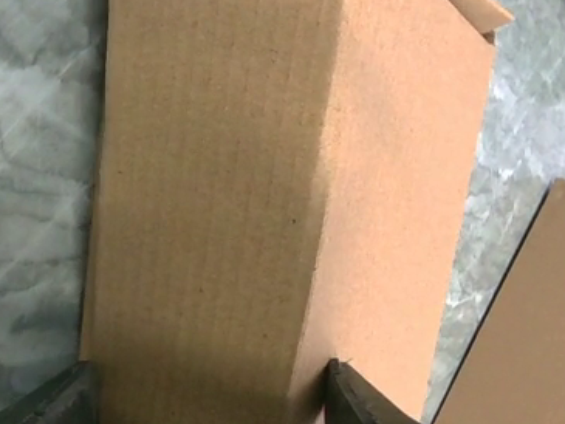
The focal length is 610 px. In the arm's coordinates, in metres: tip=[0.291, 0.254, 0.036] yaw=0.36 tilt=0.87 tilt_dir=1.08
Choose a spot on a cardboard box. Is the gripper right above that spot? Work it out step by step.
Cardboard box: pixel (548, 393)
Spot straight below the gripper: (206, 376)
Offset right in the picture ~ 0.215 m
Offset up in the picture ~ -0.081 m
Picture right, in the arm's axes = (cos(yaw), sin(yaw)) = (cos(0.36), sin(0.36)) = (0.936, 0.352)
Picture up, in the arm's axes = (-sin(yaw), cos(yaw)) = (-0.352, 0.936)
Move = offset right * picture right + offset up * picture up = 0.215 * (0.936, 0.352) + (-0.081) * (-0.352, 0.936) = (0.230, 0.000) m
New position = tip + move = (0.291, 0.254) + (0.230, 0.000) = (0.521, 0.254) m
Distance to move = sqrt(0.230**2 + 0.000**2) = 0.230 m
Lined up (within 0.02 m)? 0.230 >= 0.02, so no
